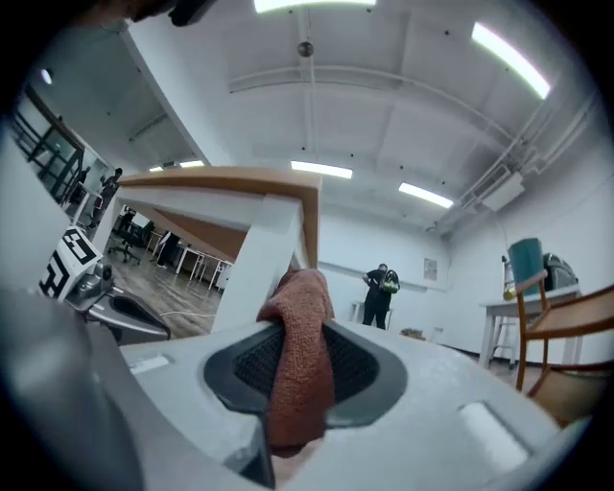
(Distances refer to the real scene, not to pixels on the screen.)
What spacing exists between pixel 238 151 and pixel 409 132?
3368 millimetres

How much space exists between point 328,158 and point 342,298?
10.359ft

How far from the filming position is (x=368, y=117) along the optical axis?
186.3cm

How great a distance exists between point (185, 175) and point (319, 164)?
8.786 feet

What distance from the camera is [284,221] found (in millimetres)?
165

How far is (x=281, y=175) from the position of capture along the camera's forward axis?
171 millimetres

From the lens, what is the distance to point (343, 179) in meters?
3.197

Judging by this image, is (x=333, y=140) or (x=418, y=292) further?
(x=418, y=292)

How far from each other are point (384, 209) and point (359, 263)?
154.6 cm

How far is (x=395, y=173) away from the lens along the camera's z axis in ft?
8.578

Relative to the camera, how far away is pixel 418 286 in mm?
3067

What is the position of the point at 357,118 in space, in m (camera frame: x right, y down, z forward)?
(0.826, -2.217, 1.944)

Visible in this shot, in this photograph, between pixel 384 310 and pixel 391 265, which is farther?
pixel 391 265

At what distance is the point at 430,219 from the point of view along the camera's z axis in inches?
125.20

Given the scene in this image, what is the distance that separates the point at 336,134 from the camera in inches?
92.26

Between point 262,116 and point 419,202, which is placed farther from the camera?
point 419,202

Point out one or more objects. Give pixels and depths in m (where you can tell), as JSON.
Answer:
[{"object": "leg", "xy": [258, 272], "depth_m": 0.146}, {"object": "person", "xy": [381, 296], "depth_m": 2.340}, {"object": "cloth", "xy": [299, 354]}]

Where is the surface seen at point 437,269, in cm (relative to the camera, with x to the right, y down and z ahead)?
(344.9, 62.5, 310.9)
